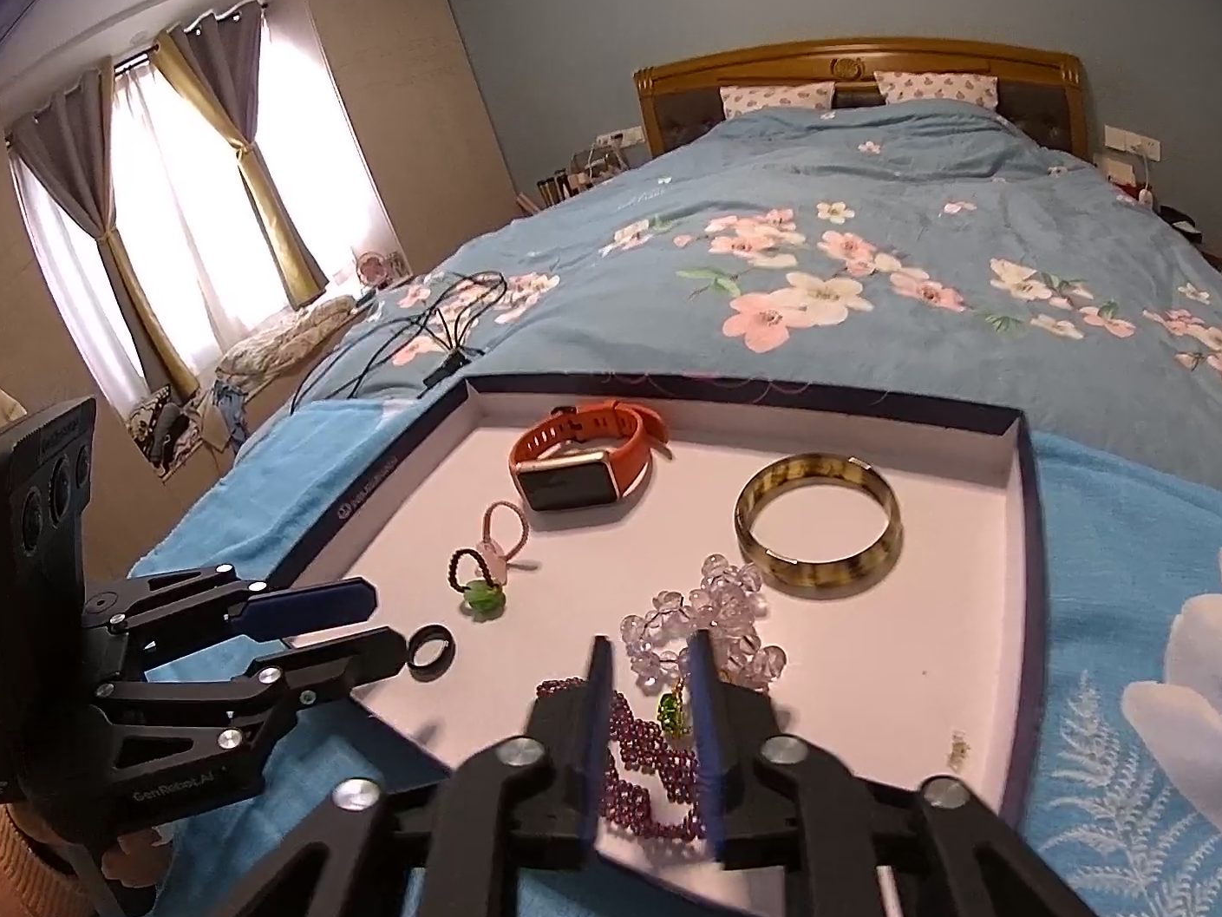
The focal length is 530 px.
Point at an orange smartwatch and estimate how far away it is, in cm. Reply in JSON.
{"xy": [555, 481], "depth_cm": 22.4}
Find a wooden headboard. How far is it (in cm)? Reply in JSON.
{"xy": [685, 114], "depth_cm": 171.8}
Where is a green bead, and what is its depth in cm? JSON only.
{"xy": [482, 595], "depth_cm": 20.2}
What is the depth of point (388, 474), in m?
0.269
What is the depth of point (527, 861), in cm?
6.2
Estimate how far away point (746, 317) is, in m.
0.441
